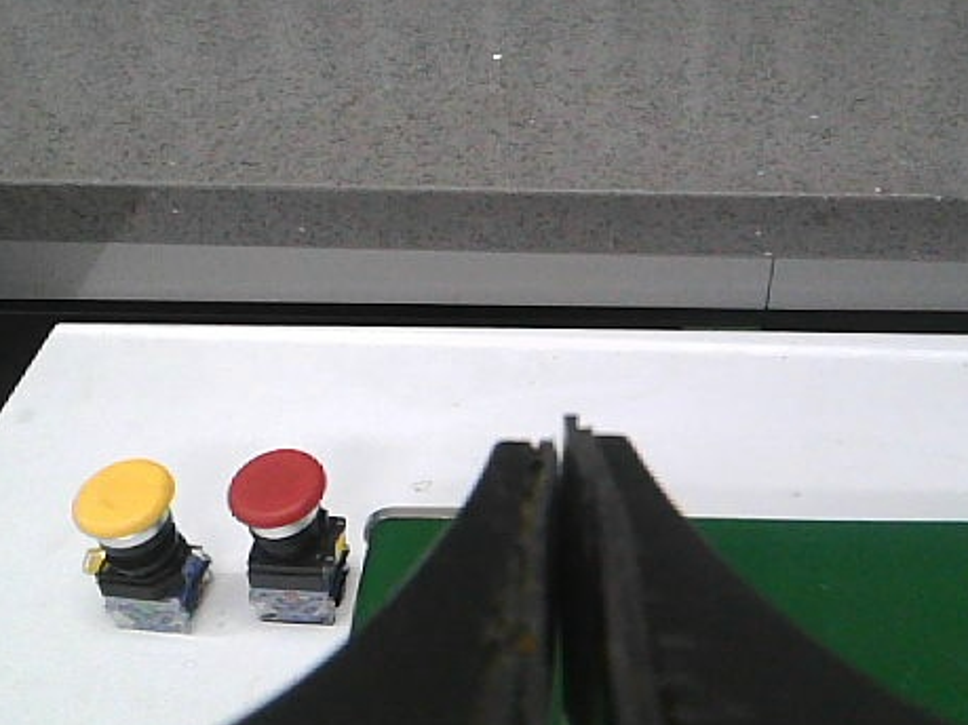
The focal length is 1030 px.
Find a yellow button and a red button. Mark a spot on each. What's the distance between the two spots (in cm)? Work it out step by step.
Yellow button: pixel (127, 527), depth ≈ 40.5 cm
Red button: pixel (283, 515), depth ≈ 40.8 cm
Offset in the image plane ≈ 6.0 cm
Depth offset = 40.8 - 40.5 = 0.3 cm
Distance = sqrt(offset in the image plane^2 + depth offset^2) = sqrt(6.0^2 + 0.3^2) = 6.0 cm
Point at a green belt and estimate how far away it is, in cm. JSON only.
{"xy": [933, 641], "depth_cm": 35.9}
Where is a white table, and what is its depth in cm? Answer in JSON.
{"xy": [827, 420], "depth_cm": 53.7}
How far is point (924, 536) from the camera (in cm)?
39.3
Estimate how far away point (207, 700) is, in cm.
42.6
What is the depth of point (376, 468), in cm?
51.9
